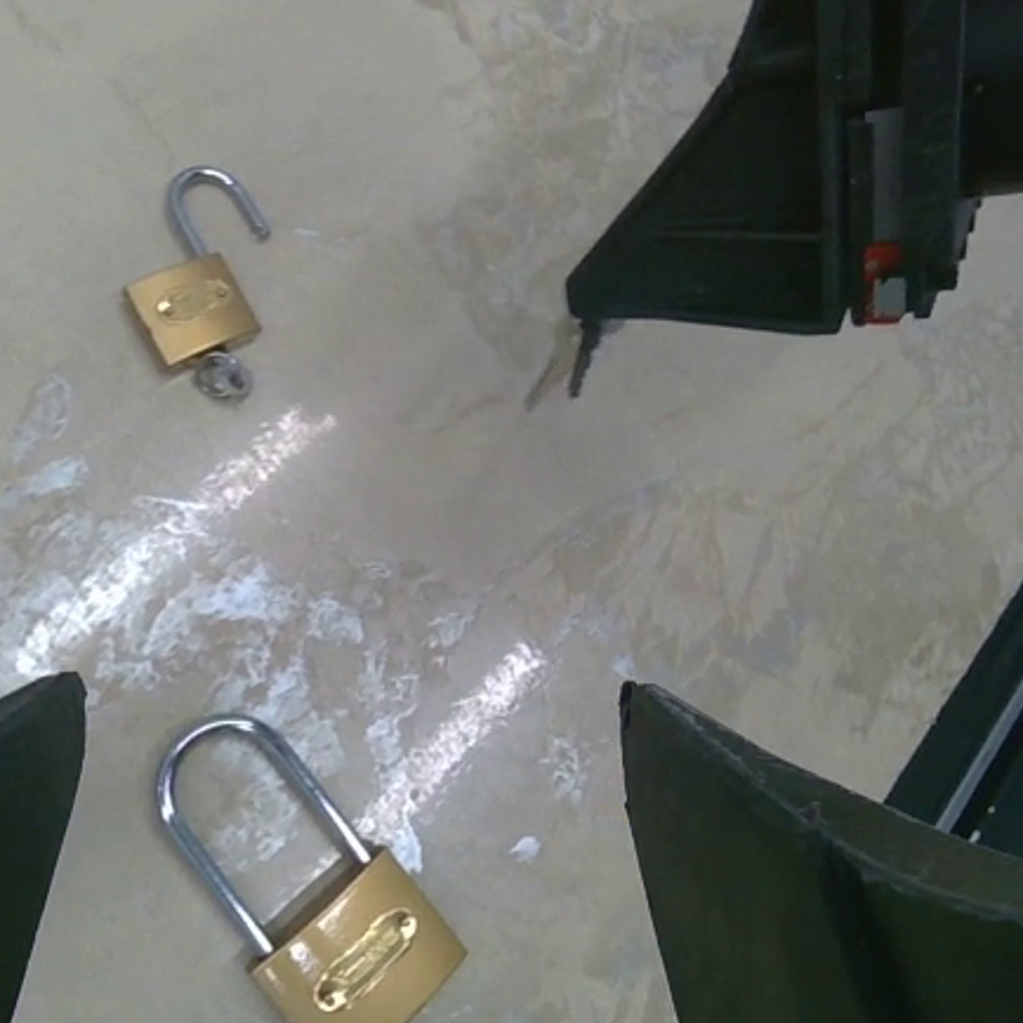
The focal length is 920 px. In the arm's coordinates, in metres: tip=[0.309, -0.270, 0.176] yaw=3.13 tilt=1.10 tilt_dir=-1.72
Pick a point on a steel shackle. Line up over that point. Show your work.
Steel shackle: pixel (286, 762)
Spot straight below the gripper: (237, 738)
Gap right in the image ~ 0.016 m
Gap up in the image ~ -0.008 m
Image right, in the arm's axes = (cos(yaw), sin(yaw)) = (cos(3.13), sin(3.13)) = (-1.000, 0.012)
Image up, in the arm's axes = (-sin(yaw), cos(yaw)) = (-0.012, -1.000)
Move = gap right * image right + gap up * image up = 0.016 * (-1.000, 0.012) + (-0.008) * (-0.012, -1.000) = (-0.016, 0.008) m
New position = tip + move = (0.309, -0.270) + (-0.016, 0.008) = (0.293, -0.262) m
Distance to move = sqrt((-0.016)**2 + 0.008**2) = 0.018 m
Lined up before the move (within 0.02 m)? 0.018 < 0.02, so yes
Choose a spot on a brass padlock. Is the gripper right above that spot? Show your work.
Brass padlock: pixel (361, 967)
Spot straight below the gripper: (237, 738)
Gap right in the image ~ 0.040 m
Gap up in the image ~ -0.070 m
Image right, in the arm's axes = (cos(yaw), sin(yaw)) = (cos(3.13), sin(3.13)) = (-1.000, 0.012)
Image up, in the arm's axes = (-sin(yaw), cos(yaw)) = (-0.012, -1.000)
Move = gap right * image right + gap up * image up = 0.040 * (-1.000, 0.012) + (-0.070) * (-0.012, -1.000) = (-0.039, 0.070) m
New position = tip + move = (0.309, -0.270) + (-0.039, 0.070) = (0.270, -0.200) m
Distance to move = sqrt((-0.039)**2 + 0.070**2) = 0.080 m
Lined up (within 0.02 m)? 0.080 >= 0.02, so no
